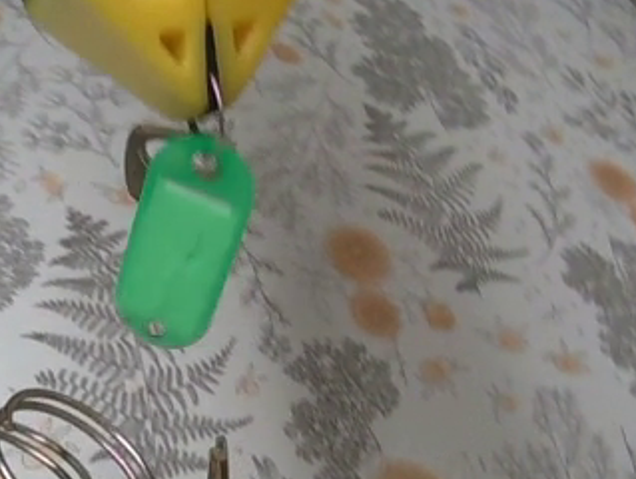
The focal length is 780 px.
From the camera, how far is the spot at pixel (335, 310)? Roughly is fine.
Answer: 42 cm
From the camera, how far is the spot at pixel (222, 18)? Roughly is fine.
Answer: 14 cm
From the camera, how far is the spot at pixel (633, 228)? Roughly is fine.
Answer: 56 cm
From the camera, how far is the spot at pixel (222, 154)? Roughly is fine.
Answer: 15 cm
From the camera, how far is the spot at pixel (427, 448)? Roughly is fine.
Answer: 38 cm
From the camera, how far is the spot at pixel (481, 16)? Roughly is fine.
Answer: 68 cm
